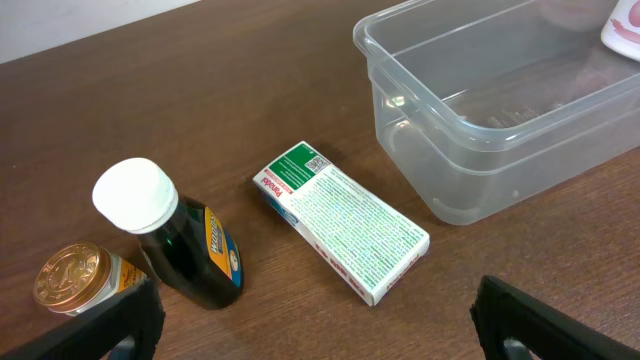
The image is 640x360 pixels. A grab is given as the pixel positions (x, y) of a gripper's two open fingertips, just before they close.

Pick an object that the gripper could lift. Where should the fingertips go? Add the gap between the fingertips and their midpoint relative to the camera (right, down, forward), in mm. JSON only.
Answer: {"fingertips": [[66, 338], [134, 247]], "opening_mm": 62, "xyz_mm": [-142, 70, 208]}

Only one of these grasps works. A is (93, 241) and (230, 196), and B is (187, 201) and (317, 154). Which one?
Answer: A

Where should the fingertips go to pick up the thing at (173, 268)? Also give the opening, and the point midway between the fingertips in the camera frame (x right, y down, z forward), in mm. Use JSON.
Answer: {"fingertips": [[109, 240], [215, 204]], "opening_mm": 55, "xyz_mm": [-79, 20, 160]}

